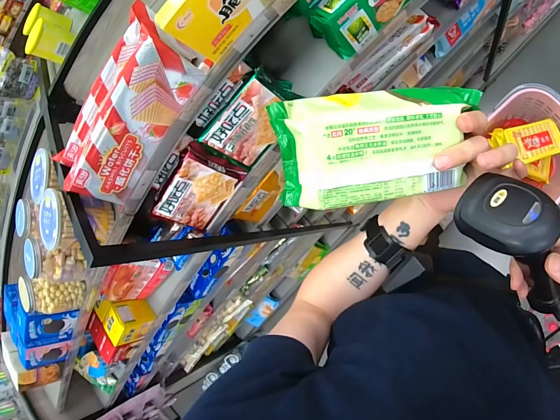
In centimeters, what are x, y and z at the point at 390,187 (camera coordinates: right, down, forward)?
(9.9, -2.0, 29.3)

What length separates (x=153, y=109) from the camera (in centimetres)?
40.3

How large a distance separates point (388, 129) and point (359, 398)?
0.727 feet

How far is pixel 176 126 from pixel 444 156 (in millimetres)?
341

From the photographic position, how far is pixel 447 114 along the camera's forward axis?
0.848 ft

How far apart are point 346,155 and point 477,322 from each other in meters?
0.228

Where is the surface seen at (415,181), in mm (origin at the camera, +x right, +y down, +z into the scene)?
(123, -26, 289)

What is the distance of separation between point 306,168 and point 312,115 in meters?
0.048

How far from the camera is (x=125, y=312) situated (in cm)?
68.0

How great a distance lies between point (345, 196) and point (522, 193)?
0.514 feet

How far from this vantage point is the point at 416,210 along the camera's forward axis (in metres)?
0.379

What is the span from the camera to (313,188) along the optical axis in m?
0.302

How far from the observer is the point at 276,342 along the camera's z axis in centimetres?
36.3

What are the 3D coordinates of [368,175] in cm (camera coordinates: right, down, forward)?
(7.8, -3.1, 29.0)

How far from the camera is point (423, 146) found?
27.4cm

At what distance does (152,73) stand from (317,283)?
348mm

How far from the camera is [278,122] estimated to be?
30.8 centimetres

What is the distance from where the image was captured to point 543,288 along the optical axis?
0.249 meters
